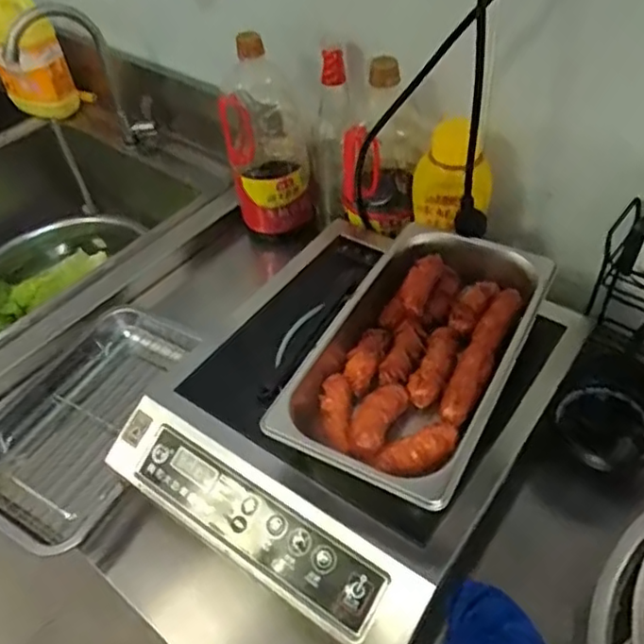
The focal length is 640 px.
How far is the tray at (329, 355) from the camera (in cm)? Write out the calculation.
Opposite edges: (485, 239), (369, 484)
True size ≈ 27.3 cm
Size in pixels = √((485 − 369)² + (484 − 239)²) = 271 px
Distance = focal length × true size ÷ size in pixels = 640 × 27.3 ÷ 271 = 64.5 cm
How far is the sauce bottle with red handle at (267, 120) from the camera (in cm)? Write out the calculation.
Opposite edges: (240, 31), (290, 233)
True size ≈ 29.9 cm
Size in pixels = √((290 − 240)² + (233 − 31)²) = 208 px
Distance = focal length × true size ÷ size in pixels = 640 × 29.9 ÷ 208 = 92.0 cm
